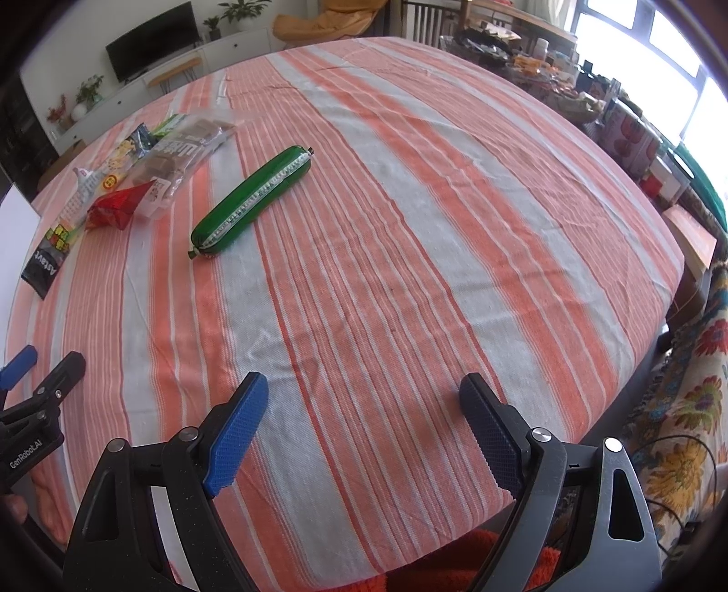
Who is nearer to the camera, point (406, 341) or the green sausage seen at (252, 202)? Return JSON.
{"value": "point (406, 341)"}
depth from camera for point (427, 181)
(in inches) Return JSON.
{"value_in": 7}
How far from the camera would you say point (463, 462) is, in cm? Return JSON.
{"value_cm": 10}
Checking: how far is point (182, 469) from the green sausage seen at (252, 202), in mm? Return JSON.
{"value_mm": 140}
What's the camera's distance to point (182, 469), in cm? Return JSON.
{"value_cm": 5}
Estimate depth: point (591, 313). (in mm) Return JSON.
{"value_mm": 129}
